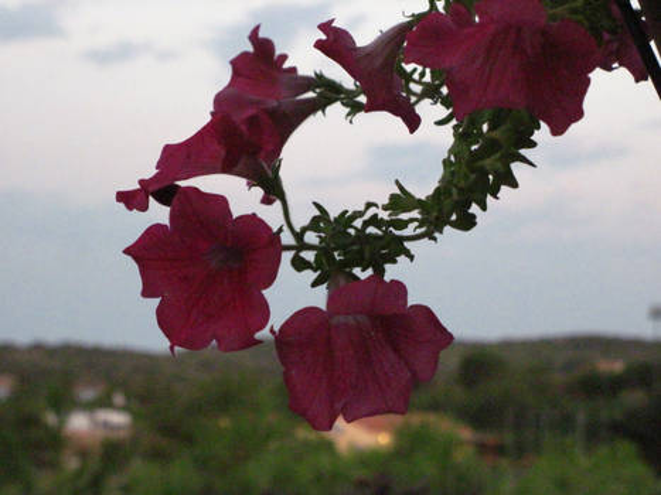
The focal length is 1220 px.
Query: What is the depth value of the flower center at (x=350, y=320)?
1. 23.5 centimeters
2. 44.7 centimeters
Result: 2
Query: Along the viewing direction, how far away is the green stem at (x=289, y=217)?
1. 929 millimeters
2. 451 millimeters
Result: 2
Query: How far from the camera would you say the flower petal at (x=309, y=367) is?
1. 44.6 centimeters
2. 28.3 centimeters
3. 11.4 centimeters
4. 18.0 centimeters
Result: 1
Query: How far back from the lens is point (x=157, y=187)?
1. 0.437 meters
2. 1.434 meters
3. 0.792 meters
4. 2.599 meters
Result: 1
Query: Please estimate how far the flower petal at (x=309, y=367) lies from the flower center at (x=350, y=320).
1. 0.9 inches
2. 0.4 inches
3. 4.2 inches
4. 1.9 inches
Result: 1
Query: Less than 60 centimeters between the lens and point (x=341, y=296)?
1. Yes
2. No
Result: 1
